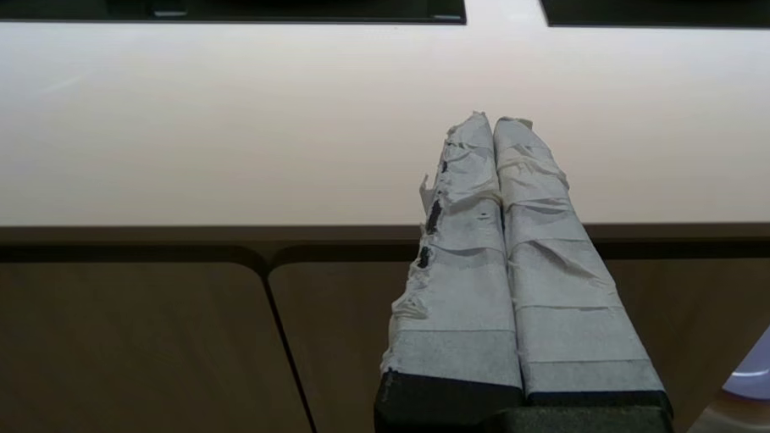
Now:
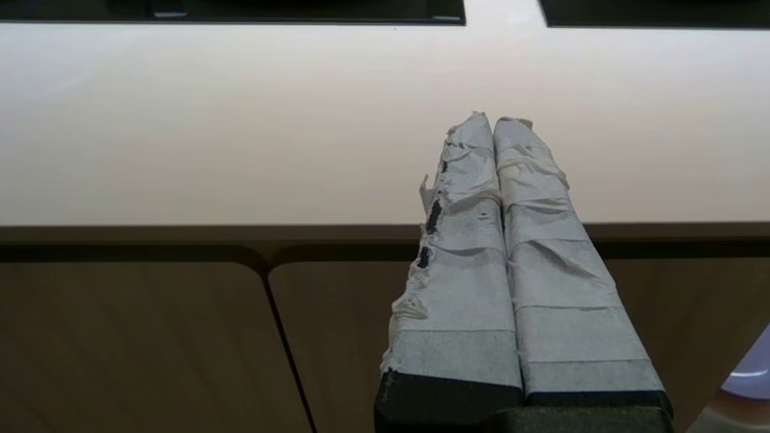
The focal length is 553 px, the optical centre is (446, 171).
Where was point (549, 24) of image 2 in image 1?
[550, 23]
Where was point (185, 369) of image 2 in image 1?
[184, 369]
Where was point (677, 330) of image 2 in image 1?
[678, 331]
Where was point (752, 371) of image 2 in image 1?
[753, 371]
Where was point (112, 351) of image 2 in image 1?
[111, 351]
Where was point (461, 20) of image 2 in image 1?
[461, 19]
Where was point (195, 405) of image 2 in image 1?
[195, 405]
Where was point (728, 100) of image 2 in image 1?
[730, 100]
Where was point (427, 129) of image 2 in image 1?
[427, 129]
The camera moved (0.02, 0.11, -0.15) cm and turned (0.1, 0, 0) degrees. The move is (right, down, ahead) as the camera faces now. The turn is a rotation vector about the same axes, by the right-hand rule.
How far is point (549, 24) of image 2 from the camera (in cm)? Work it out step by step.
Same point in image 1: (550, 23)
Lens distortion: small
Corrected for the turn = (550, 23) rotated by (-0.1, 0, 0) degrees = (550, 24)
Disparity in x = 550 - 549 = 1 px, too small to triangulate
Estimated depth ≈ 56.5 cm
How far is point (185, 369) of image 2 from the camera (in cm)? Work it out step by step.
Same point in image 1: (184, 369)
Lens distortion: small
Corrected for the turn = (184, 369) rotated by (-0.1, 0, 0) degrees = (184, 370)
Disparity in x = 184 - 185 = -1 px, too small to triangulate
Estimated depth ≈ 46.6 cm
